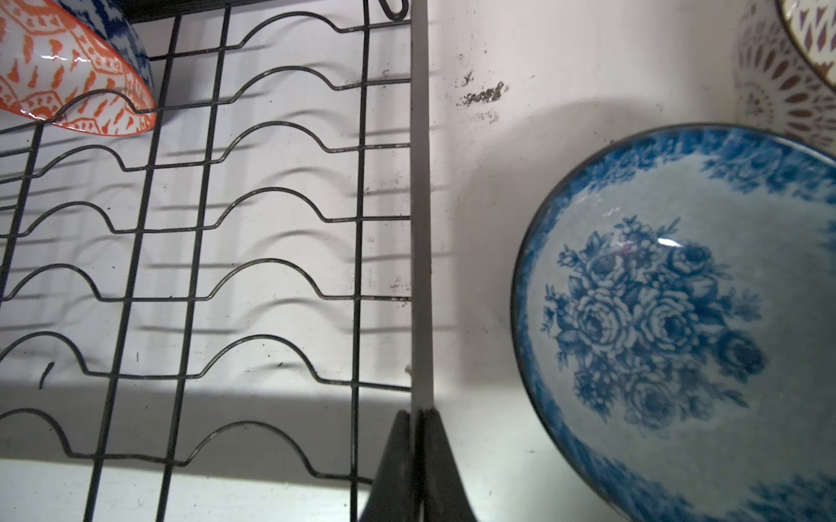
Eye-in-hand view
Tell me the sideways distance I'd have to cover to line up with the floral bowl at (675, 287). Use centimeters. right by 11.5
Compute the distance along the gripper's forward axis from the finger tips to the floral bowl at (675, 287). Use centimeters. 4.7
